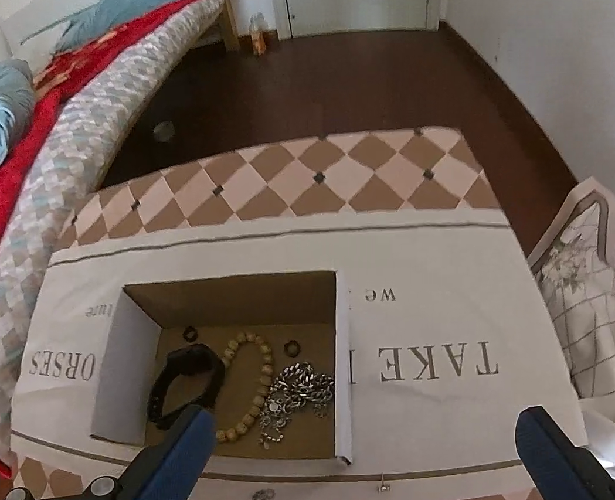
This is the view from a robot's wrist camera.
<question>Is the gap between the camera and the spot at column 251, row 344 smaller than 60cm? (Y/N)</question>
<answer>Y</answer>
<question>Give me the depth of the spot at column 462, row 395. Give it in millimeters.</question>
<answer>Close to 238mm.</answer>
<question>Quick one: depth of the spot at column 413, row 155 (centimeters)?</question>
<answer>The camera is 40.7cm from the spot at column 413, row 155.</answer>
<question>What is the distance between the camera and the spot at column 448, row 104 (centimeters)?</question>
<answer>I'd estimate 128.5cm.</answer>
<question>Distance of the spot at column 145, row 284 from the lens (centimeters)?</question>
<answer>About 26.0cm.</answer>
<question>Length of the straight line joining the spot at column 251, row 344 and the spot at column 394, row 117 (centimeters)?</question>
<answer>Straight line: 117.6cm.</answer>
